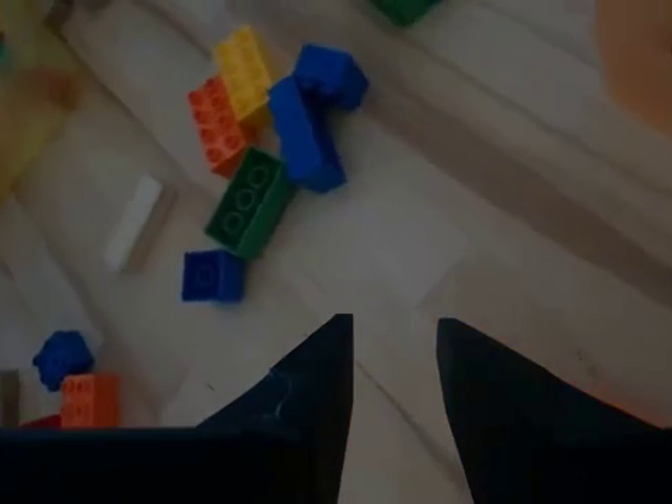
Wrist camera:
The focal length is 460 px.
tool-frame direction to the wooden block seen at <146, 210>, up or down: down
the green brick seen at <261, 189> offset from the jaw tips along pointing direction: 7.0 inches
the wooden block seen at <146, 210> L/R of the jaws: left
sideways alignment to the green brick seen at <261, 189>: left 2.7 inches
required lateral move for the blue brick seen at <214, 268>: left
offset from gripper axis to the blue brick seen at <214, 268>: left 3.9 inches, down 2.0 inches
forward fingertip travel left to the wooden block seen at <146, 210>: 8.6 inches
